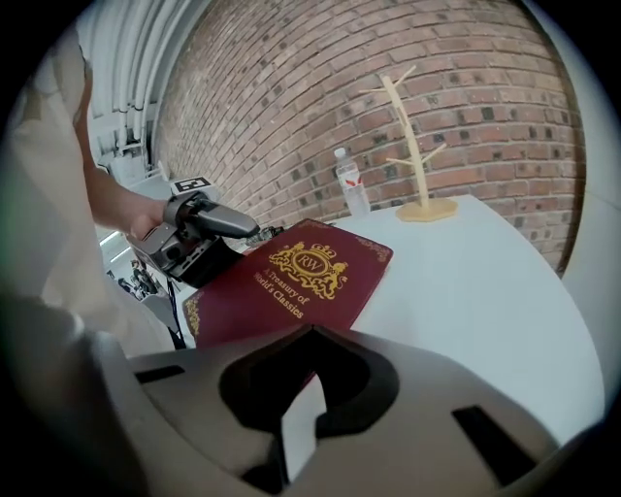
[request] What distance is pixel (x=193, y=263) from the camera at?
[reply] 6.3 inches
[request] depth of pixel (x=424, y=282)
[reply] 6.2 inches
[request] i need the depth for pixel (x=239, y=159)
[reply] 26.0 inches
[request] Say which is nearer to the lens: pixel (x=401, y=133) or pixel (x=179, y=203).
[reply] pixel (x=179, y=203)
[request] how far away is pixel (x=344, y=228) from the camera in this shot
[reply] 17.4 inches
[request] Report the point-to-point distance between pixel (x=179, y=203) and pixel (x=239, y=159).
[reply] 27.7 inches
